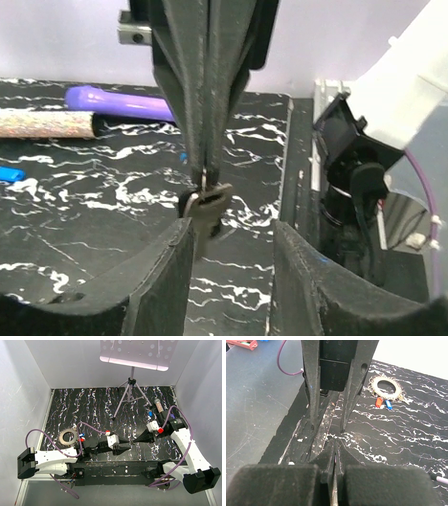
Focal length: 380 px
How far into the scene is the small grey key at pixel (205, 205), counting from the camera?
16 cm

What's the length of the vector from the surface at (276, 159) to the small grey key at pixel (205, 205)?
38 cm

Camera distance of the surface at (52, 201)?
50 cm

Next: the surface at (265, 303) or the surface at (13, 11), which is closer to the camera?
The surface at (265, 303)

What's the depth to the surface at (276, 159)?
53 cm

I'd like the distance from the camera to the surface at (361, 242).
42 cm

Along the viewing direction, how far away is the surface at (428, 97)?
31 cm

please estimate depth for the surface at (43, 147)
58 cm

